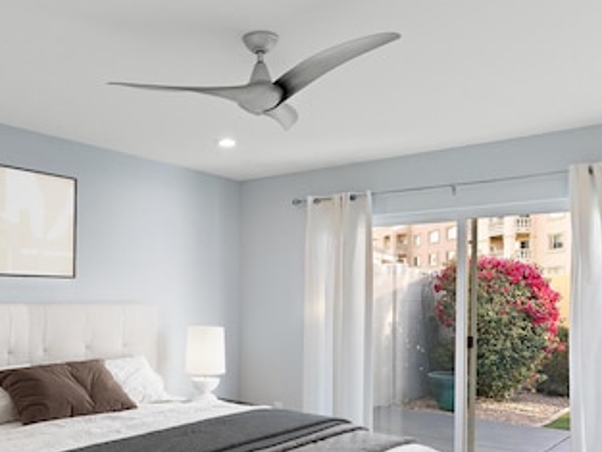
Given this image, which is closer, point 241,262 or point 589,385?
point 589,385

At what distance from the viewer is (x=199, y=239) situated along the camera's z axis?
534 centimetres

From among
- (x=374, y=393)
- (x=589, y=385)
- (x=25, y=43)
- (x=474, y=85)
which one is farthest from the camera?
(x=374, y=393)

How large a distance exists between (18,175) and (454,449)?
12.3 feet

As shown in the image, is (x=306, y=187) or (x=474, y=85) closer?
(x=474, y=85)

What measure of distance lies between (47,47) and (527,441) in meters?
4.26

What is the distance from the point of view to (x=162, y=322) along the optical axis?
4913mm

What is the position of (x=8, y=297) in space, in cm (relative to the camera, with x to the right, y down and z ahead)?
(-192, 46, 370)

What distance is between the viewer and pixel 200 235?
5369 mm

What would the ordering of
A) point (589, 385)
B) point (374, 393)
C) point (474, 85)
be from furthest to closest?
point (374, 393) > point (589, 385) > point (474, 85)

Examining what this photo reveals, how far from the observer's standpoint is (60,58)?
2821mm

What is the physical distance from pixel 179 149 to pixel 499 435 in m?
3.24

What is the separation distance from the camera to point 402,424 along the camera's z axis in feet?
17.0

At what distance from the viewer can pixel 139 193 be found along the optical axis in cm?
476

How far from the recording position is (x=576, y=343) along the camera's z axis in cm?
425

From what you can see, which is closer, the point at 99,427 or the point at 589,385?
the point at 99,427

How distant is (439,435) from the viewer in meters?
4.99

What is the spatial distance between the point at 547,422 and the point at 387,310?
4.57ft

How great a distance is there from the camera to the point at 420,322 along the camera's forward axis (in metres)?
5.14

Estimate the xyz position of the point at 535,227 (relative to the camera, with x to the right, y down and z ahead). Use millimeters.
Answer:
(1613, 36, 4694)

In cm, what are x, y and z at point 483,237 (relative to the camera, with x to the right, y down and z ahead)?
(132, 11, 488)

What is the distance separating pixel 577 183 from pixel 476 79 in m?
1.32

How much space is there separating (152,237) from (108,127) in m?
1.18
